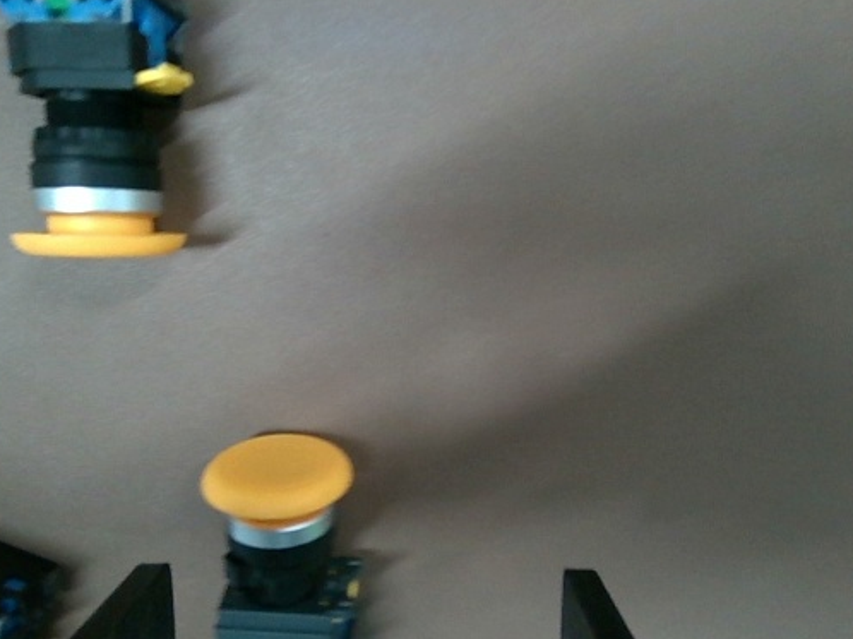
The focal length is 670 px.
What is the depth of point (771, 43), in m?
0.16
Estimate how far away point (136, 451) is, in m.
0.20
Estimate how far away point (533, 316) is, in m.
0.18
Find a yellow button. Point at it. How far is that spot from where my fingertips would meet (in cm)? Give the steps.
Where the fingertips would meet: pixel (373, 581), depth ~ 16.4 cm
Yellow button: pixel (269, 478), depth ~ 17.4 cm
Ahead = object depth - fingertip depth = 17.4 - 16.4 = 1.0 cm
Right of the fingertips ~ -2.8 cm
Down from the fingertips ~ -2.3 cm
Total distance = sqrt(ahead**2 + right**2 + down**2) = sqrt(1.0**2 + (-2.8)**2 + (-2.3)**2) = 3.8 cm
